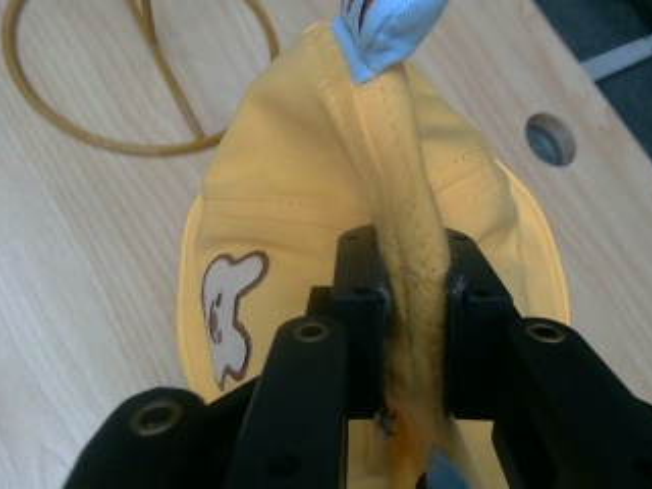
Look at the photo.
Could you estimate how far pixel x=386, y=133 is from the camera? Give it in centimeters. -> 9.1 centimeters from the camera.
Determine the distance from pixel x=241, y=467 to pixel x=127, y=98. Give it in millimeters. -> Roughly 282 millimeters in a straight line.
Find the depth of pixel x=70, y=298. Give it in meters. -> The depth is 0.242 meters.
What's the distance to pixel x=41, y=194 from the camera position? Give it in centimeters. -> 25.4 centimeters.
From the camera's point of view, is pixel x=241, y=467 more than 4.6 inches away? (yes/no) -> No
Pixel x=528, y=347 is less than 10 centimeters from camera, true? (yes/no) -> Yes
